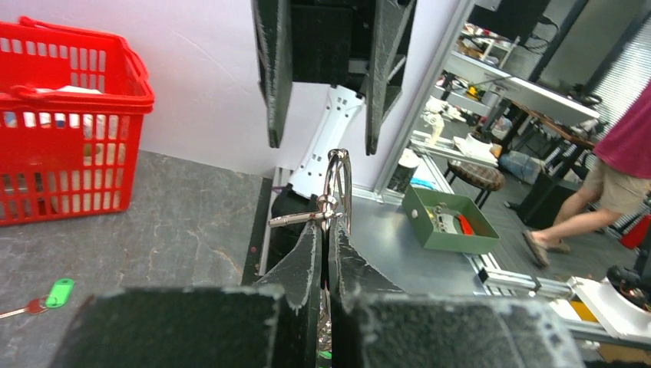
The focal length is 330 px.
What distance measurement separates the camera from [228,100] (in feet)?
2.594

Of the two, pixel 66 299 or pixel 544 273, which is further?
pixel 544 273

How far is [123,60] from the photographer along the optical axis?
0.646 metres

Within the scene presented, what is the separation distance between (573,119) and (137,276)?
1.017 meters

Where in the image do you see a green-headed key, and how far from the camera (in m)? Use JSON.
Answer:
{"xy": [58, 293], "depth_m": 0.454}

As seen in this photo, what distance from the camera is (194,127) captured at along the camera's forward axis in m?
0.819

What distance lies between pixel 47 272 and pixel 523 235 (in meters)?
2.936

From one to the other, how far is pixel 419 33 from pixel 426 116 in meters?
0.652

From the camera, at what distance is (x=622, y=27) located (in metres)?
3.625

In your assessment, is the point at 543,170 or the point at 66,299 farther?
the point at 543,170

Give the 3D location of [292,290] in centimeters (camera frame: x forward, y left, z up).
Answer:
(7.2, 0.8, -2.3)

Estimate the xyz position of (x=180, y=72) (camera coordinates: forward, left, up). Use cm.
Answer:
(74.7, 34.0, 25.5)

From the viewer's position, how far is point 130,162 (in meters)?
0.547

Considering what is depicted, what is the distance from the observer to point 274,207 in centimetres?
56.6

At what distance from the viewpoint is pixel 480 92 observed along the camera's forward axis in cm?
91.9

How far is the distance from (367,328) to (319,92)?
31.52 inches

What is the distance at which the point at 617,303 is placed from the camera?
0.714m

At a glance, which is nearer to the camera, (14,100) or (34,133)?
(14,100)
